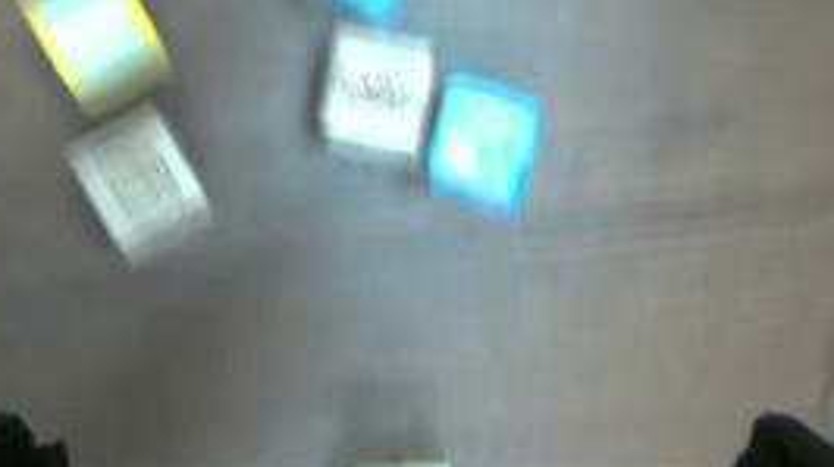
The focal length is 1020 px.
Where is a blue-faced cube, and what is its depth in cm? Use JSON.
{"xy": [478, 155], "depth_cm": 30.7}
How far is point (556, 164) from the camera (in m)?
0.341
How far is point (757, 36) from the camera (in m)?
0.350
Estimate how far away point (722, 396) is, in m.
0.345
